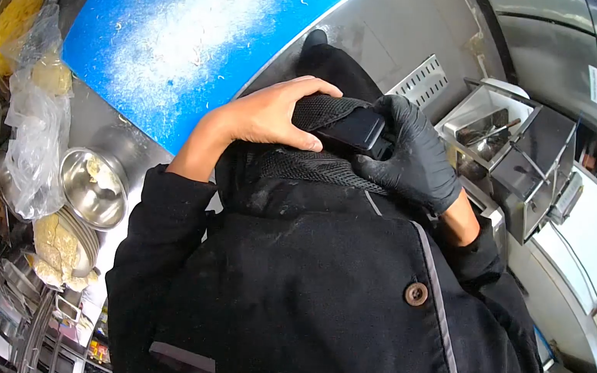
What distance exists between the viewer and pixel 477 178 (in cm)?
101.0

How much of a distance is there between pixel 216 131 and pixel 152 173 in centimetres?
10.2

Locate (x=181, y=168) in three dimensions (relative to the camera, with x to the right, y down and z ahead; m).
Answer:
(-0.133, -0.021, 0.246)

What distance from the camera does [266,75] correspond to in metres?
1.054

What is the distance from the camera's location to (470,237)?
0.227 meters

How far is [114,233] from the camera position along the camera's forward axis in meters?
0.342

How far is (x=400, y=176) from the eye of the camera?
233 mm

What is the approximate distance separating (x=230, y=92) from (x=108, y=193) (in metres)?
0.351

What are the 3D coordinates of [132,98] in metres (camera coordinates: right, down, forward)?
(-0.260, -0.143, 0.287)

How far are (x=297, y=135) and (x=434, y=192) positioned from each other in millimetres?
165

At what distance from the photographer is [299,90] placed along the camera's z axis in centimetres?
26.5

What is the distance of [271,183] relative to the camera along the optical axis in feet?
0.901

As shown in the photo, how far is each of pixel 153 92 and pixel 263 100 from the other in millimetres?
191

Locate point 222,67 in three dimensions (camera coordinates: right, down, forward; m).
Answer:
(-0.107, -0.172, 0.296)

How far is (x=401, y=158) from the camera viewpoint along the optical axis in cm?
23.0

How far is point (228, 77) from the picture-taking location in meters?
0.308
